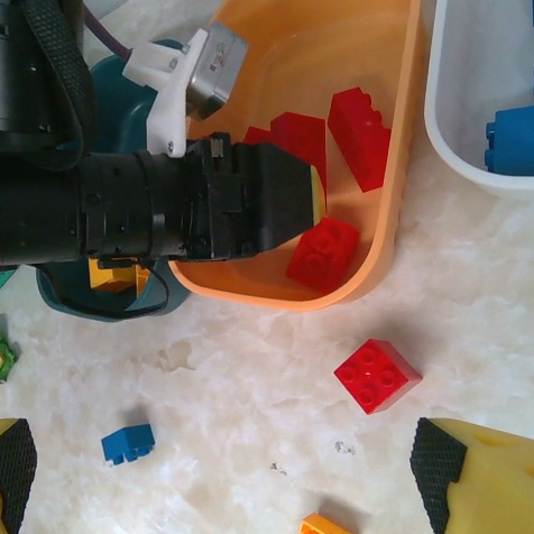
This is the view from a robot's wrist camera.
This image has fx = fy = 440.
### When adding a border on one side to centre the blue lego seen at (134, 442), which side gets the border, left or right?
left

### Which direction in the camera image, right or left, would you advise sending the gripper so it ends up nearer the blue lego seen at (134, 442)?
left

